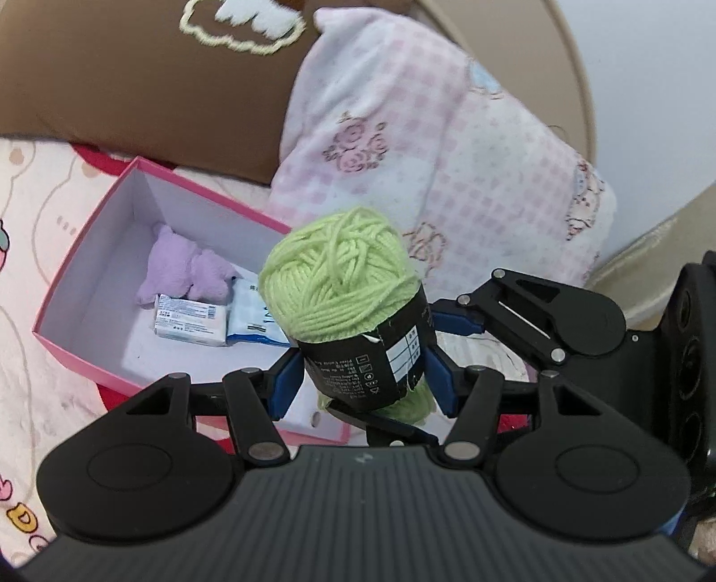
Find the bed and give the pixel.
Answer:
[27, 278]

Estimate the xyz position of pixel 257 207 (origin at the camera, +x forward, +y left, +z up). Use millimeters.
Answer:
(402, 132, 91)

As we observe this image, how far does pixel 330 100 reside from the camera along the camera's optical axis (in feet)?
1.032

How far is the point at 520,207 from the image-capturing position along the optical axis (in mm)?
420

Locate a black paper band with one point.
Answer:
(367, 363)

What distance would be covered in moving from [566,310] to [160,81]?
17.70 inches

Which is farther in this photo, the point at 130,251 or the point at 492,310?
the point at 130,251

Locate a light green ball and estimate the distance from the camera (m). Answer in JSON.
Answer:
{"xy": [340, 282], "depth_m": 0.114}

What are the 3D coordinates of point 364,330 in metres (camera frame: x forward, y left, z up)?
(0.115, -0.001, -0.018)

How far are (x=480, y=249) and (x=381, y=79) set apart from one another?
0.263 m

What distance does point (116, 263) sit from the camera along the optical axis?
11.00 inches

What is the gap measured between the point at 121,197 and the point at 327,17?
27.7 centimetres

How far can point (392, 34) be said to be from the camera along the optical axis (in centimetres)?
28.1

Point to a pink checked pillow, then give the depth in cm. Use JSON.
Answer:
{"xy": [448, 157], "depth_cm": 36.6}

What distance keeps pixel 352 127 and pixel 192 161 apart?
0.666 feet

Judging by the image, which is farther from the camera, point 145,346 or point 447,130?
point 447,130

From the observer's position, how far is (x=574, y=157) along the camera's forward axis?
41.1 cm

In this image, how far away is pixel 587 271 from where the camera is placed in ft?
1.681

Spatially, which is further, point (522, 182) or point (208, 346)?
point (522, 182)

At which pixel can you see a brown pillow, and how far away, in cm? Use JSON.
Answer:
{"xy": [134, 90], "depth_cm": 26.8}

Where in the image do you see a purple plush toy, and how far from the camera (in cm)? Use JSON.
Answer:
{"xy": [179, 269], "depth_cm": 29.0}

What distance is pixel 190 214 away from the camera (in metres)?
0.300

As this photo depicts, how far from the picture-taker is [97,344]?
23.1 centimetres
